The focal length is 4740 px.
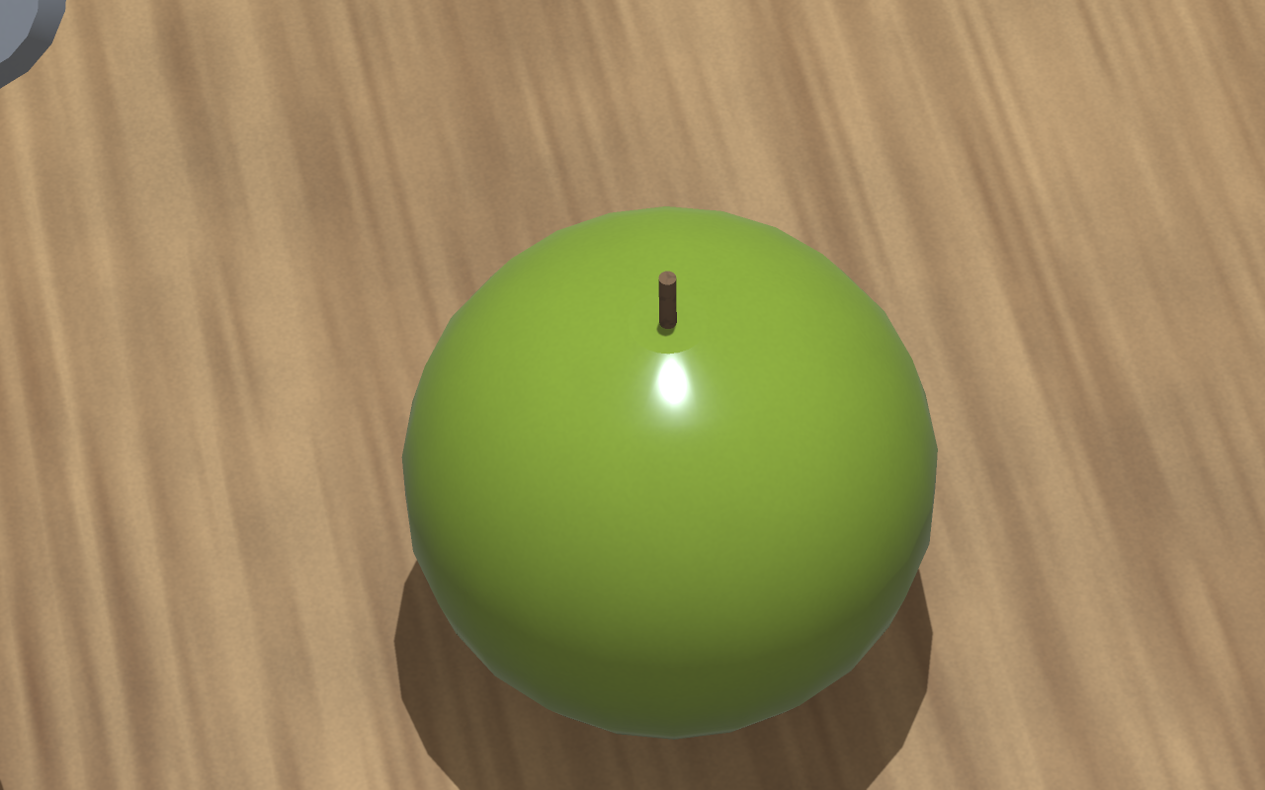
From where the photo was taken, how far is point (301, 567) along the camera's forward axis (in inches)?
29.21

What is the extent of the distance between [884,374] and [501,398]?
56mm

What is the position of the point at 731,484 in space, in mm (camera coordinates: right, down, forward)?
(14, 13, 669)

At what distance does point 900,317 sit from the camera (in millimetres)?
770

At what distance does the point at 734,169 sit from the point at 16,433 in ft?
0.417

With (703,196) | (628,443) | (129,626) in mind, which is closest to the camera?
(628,443)

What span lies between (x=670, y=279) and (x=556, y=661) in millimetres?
59

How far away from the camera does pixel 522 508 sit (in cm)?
67.4

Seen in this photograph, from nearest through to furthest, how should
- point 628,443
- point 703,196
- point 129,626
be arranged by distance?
point 628,443
point 129,626
point 703,196

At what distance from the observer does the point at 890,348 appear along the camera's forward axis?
2.274ft

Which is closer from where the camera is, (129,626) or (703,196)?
(129,626)

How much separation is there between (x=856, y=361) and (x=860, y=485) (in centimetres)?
1.8

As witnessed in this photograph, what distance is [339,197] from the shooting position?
78.7cm

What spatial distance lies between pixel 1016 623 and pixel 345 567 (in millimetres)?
105

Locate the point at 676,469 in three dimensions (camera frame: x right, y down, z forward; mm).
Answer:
(6, 11, 668)

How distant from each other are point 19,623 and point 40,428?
1.49 inches

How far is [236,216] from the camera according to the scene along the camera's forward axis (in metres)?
0.785

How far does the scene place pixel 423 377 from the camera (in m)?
0.700

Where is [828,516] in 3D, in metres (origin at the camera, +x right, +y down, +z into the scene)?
(0.028, 0.017, 0.675)

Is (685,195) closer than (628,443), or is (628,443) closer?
(628,443)

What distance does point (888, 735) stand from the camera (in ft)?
2.368

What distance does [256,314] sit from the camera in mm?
772
